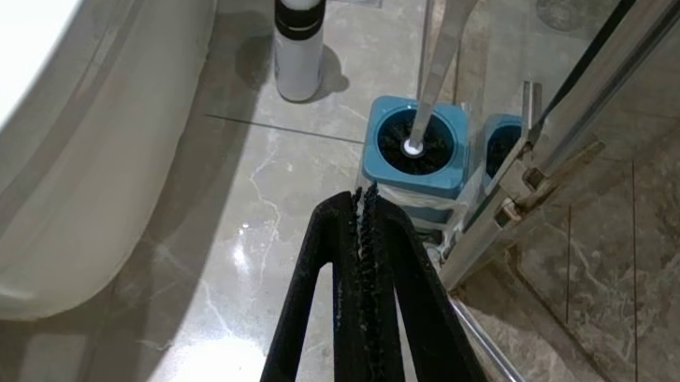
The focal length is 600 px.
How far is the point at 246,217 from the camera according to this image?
2.471ft

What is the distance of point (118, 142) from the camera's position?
1.960 ft

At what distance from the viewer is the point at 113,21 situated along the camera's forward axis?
0.447 metres

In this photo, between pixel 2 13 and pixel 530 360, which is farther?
pixel 530 360

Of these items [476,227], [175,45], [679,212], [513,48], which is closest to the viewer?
[476,227]

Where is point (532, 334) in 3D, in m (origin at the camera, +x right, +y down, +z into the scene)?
(0.209, 0.158, 0.670)

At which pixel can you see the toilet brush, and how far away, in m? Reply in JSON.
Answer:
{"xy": [450, 19], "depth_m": 0.450}

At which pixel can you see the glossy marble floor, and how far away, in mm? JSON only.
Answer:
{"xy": [182, 279], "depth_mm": 707}

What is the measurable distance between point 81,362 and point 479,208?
46.3 centimetres

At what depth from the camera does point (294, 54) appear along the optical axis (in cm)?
74.9

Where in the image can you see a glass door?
(617,60)

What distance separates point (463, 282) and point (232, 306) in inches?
10.44

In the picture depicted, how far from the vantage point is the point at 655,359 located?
0.694 meters

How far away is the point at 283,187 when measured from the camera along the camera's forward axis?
777mm

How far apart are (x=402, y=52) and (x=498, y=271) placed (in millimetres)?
354

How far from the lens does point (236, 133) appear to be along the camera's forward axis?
807mm

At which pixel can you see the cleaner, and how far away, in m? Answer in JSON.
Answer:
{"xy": [296, 9], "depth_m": 0.683}

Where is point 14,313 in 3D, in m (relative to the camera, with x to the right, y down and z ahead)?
(-0.362, 0.135, 0.636)

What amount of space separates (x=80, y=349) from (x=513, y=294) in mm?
499

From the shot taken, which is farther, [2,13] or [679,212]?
[679,212]

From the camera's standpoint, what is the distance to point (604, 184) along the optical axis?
80.0 cm
